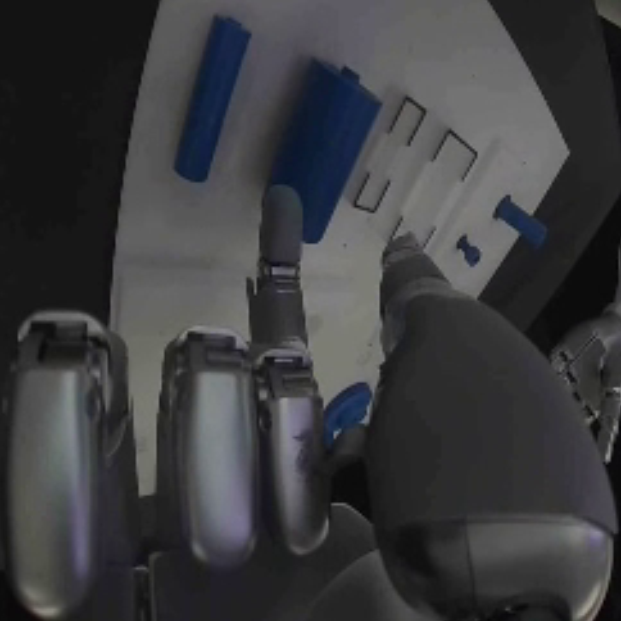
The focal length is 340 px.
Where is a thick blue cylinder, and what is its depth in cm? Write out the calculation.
Pixel: (332, 124)
Edges: (282, 138), (352, 165)
Span in the image = √((352 − 282)² + (165 − 138)²) = 75 px
Real span ≈ 3.0 cm
Depth = focal length × real span / span in the image = 340 × 3.0 / 75 = 13.6 cm
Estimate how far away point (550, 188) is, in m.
0.34
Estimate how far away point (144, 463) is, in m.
0.23
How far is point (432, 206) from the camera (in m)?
0.21
